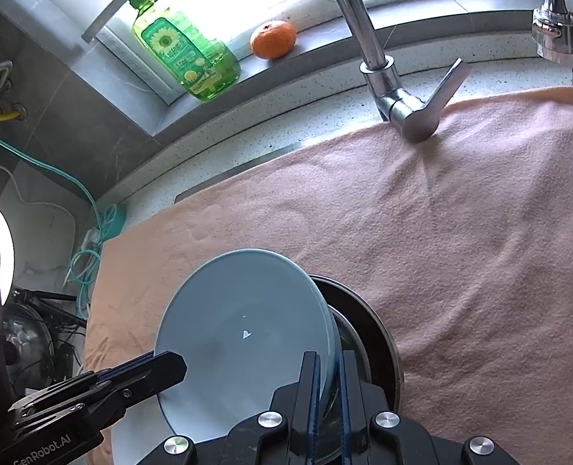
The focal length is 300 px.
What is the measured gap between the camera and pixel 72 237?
2.230 ft

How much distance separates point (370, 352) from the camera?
0.481 ft

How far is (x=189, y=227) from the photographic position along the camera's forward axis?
1.361 ft

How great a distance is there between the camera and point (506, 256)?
0.616 feet

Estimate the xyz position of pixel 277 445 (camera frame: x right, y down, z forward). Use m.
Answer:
(-0.004, 0.054, 0.065)

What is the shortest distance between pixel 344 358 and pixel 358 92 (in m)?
0.43

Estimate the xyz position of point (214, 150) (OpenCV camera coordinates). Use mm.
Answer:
(-138, -158, 557)

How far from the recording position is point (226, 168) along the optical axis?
19.81 inches

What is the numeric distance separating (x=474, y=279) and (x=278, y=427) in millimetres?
193

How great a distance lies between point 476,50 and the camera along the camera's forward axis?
0.33 meters

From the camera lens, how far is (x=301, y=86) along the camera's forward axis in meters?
0.45

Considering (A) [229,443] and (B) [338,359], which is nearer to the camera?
(A) [229,443]

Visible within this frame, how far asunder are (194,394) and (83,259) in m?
0.64

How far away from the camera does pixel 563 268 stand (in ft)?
0.52

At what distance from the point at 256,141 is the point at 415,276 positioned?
36.5cm

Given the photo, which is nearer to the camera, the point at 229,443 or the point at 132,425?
the point at 229,443

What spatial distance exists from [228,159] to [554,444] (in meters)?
0.56

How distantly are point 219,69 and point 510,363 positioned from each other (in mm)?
528

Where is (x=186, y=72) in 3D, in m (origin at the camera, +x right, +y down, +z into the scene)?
(-0.170, -0.266, 0.434)

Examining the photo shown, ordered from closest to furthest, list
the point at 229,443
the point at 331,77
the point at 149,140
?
the point at 229,443, the point at 331,77, the point at 149,140

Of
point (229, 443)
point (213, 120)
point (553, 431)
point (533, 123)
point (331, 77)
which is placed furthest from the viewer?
point (213, 120)

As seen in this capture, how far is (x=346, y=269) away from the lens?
0.844 ft

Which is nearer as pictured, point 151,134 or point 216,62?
point 216,62
